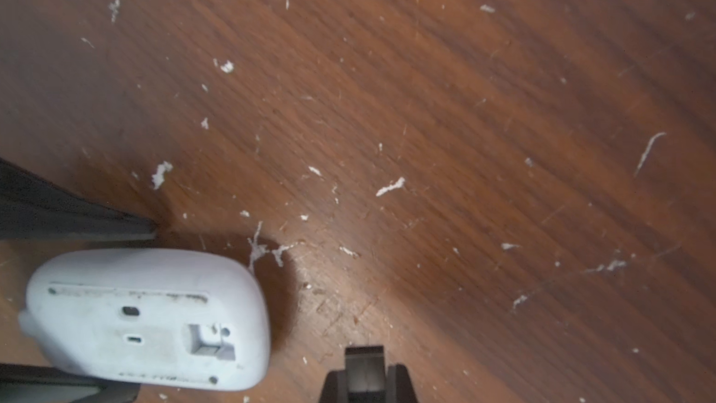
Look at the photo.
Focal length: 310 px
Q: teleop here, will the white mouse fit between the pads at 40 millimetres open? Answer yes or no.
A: No.
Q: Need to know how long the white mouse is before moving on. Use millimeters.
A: Estimated 106 millimetres.
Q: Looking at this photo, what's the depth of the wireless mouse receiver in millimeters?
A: I'd estimate 86 millimetres.
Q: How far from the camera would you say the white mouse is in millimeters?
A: Approximately 126 millimetres.
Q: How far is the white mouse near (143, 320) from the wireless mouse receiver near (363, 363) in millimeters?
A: Straight line: 97 millimetres.
